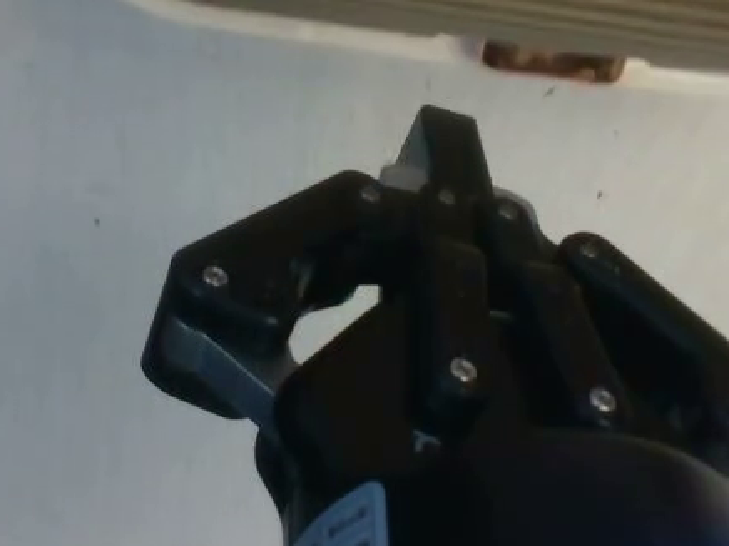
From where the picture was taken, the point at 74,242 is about 495mm away.
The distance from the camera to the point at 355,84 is 465mm.
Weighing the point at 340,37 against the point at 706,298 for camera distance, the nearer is the point at 340,37.
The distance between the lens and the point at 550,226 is 503mm.
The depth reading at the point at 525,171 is 489mm.
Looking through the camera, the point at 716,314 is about 532mm away.
